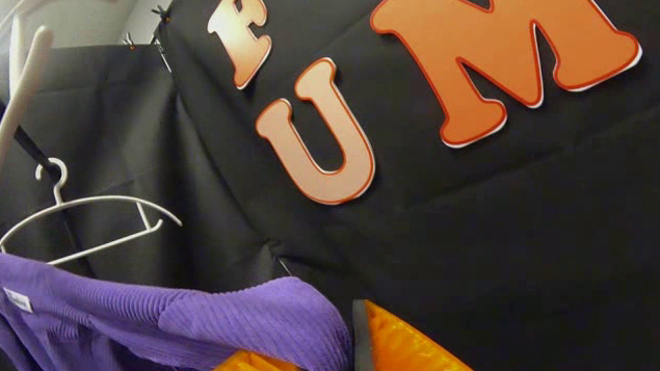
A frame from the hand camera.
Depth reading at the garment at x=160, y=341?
136 millimeters
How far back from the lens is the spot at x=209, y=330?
111 millimeters
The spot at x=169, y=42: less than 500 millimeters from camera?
no
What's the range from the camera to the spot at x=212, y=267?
926 millimeters
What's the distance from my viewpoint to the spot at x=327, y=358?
99 millimeters
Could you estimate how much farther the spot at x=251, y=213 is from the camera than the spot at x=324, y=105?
322 millimeters
